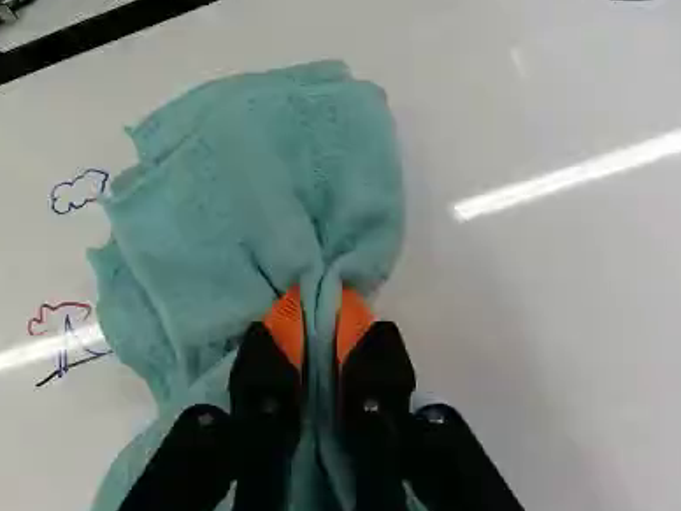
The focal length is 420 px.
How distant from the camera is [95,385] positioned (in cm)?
21.7

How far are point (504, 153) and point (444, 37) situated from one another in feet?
0.303

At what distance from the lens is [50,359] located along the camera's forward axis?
0.225 m

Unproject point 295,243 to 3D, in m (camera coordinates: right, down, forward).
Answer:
(-0.021, -0.006, 0.197)

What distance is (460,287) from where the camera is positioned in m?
0.212

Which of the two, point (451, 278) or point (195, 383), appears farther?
point (451, 278)

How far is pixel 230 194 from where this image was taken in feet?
0.690

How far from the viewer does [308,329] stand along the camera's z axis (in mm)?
164

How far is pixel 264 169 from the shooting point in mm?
210

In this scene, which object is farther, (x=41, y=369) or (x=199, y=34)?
(x=199, y=34)

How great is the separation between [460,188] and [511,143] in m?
0.040

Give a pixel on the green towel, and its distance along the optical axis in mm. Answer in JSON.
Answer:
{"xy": [248, 179], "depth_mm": 210}

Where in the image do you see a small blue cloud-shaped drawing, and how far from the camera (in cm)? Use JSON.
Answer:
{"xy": [78, 190], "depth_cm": 26.1}

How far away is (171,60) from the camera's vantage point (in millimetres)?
289

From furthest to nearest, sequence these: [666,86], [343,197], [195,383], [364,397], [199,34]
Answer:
[199,34]
[666,86]
[343,197]
[195,383]
[364,397]

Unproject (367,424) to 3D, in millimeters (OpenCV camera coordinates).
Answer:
(8, 48, 123)

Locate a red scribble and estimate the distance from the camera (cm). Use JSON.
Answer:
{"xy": [60, 315], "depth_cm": 23.2}

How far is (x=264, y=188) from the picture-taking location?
207 millimetres

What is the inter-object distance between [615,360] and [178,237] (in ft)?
0.693

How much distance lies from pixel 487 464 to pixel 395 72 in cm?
22.5
